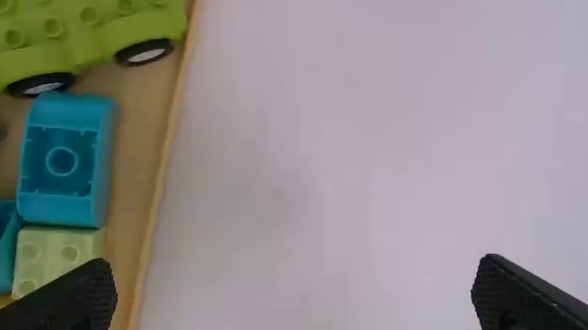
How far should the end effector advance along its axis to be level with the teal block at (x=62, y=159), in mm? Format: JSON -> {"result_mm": 74}
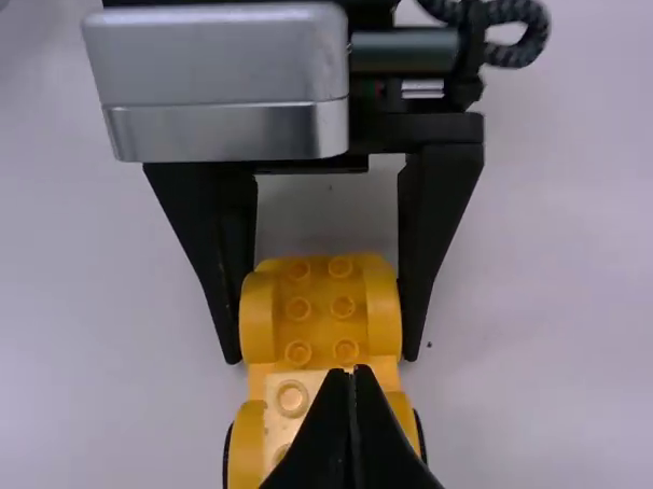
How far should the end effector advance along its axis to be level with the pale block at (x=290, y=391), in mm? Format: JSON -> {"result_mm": 31}
